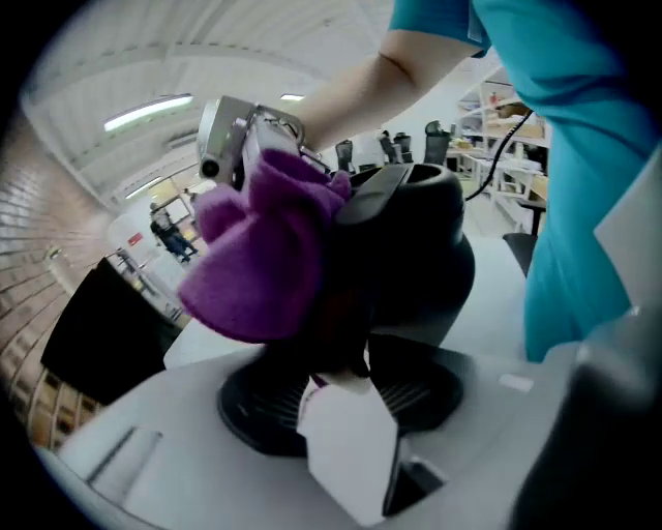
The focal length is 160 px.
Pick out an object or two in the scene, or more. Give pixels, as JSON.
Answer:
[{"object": "cloth", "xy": [259, 259]}, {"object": "kettle", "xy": [419, 243]}]

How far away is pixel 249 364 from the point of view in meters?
0.058

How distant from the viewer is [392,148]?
2597 millimetres
